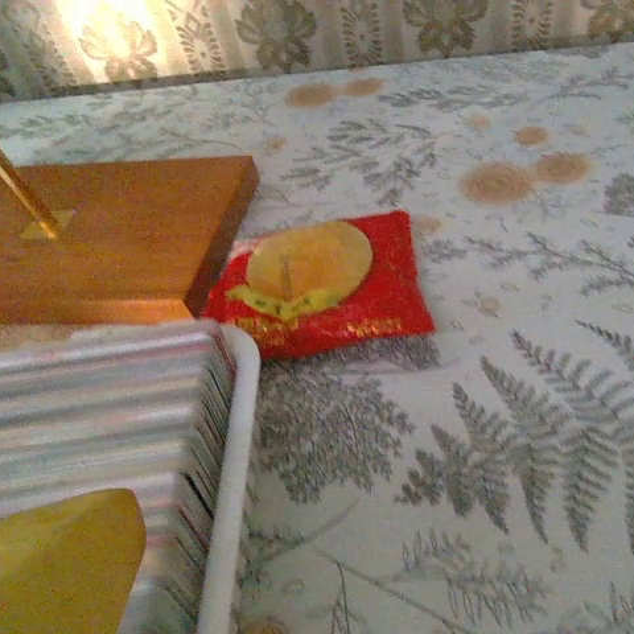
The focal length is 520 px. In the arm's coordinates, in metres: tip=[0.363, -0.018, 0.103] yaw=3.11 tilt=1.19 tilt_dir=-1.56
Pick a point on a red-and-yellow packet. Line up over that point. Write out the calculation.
Red-and-yellow packet: pixel (317, 284)
Going straight down, the gripper lands at: (428, 625)
Gap right in the picture ≈ -0.040 m
Gap up in the picture ≈ 0.131 m
Picture right, in the arm's axes = (cos(yaw), sin(yaw)) = (cos(3.11), sin(3.11)) = (-1.000, 0.032)
Picture up, in the arm's axes = (-sin(yaw), cos(yaw)) = (-0.032, -1.000)
Move = gap right * picture right + gap up * picture up = -0.040 * (-1.000, 0.032) + 0.131 * (-0.032, -1.000) = (0.036, -0.132) m
Target = tip + move = (0.363, -0.018) + (0.036, -0.132) = (0.399, -0.150) m
Length of the move = sqrt(0.036^2 + (-0.132)^2) = 0.137 m
Lined up before moving (within 0.02 m)? 0.137 >= 0.02, so no
